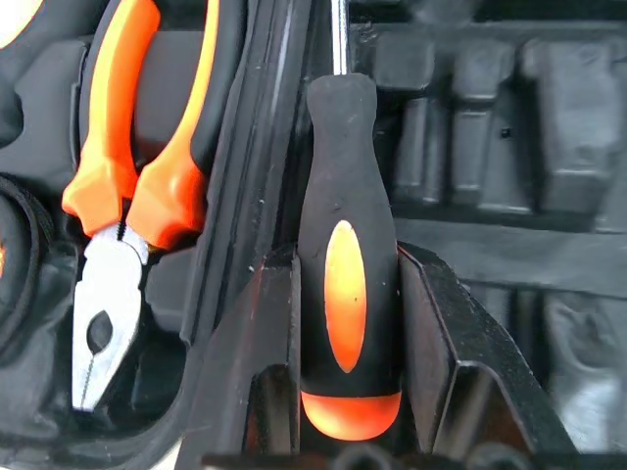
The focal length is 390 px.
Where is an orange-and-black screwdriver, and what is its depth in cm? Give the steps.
Position in the image: (348, 284)
Endpoints: (301, 221), (392, 219)
Size in the image = √((392 - 301)² + (221 - 219)²) = 91 px
True size ≈ 1.9 cm
Depth = focal length · true size / size in the image = 390 · 1.9 / 91 = 8.1 cm
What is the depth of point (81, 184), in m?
0.11
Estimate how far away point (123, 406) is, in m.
0.10
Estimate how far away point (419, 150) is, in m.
0.11
